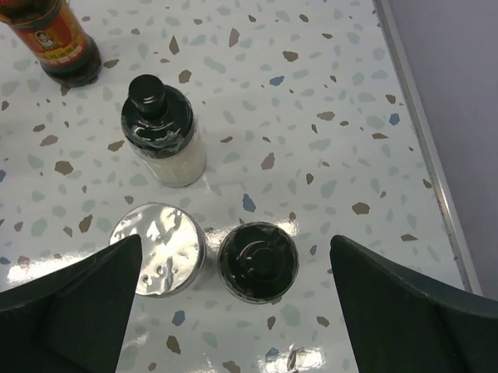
[request] The black cap @ (258, 257), left of the hand or right of it?
[reply] right
[request] Left or right of the gripper: the red-lidded jar @ (46, 24)?
[reply] left
[request] Teleop check — nudging the hand 1 cm forward, would it still be short of the black cap @ (258, 257)?
[reply] yes
